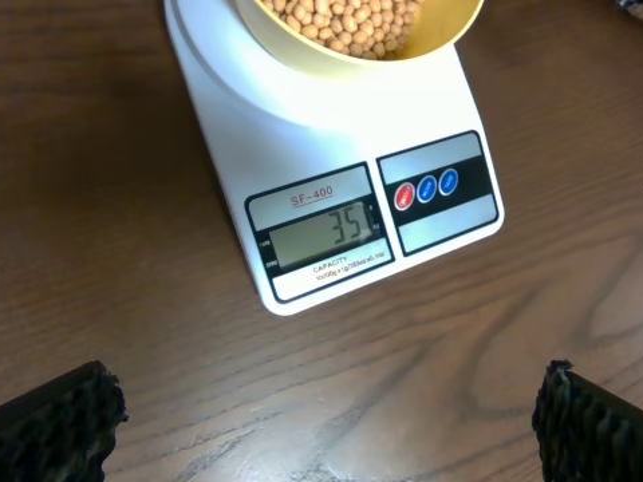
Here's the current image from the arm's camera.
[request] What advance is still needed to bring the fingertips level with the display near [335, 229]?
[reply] Approx. 13.3 cm.
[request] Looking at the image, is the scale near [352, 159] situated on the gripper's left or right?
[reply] Right.
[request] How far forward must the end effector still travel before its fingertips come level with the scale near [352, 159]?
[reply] Approx. 15.1 cm.
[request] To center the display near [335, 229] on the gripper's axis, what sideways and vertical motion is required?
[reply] 0.2 cm right; 2.1 cm down.
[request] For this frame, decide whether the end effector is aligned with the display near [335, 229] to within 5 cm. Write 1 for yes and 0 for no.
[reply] 1
